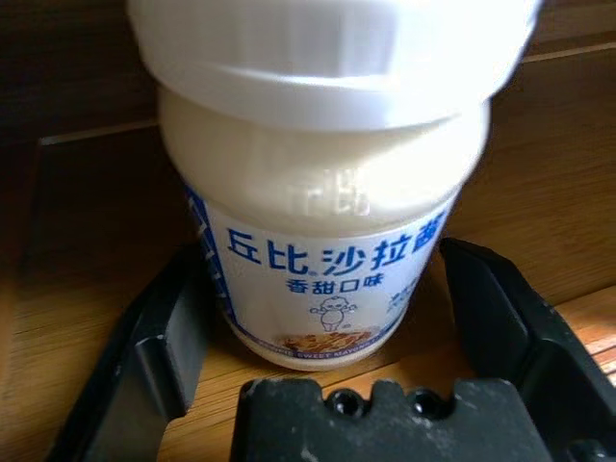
1. Which has the larger depth value, the spot at (2, 412) or the spot at (338, 233)?
The spot at (2, 412).
2. Give me the range from the camera to the blue-printed label at pixel (329, 274). Answer in cm.
6.7 cm.
3. Find the real distance, not the image one, between the blue-printed label at pixel (329, 274) and the spot at (2, 412). Answer in cm.
9.7 cm.
4. Identify whichever of the spot at (264, 232) and the spot at (527, 183) lies farther from the camera.
The spot at (527, 183).
5. In this picture, how far from the camera is the spot at (64, 342), in cm?
10.9 cm.
6. Distance of the spot at (391, 341) from the lens, in cm?
11.1 cm.
7. How far is the spot at (199, 415) from me, looking through this camera, in cm?
9.7 cm.
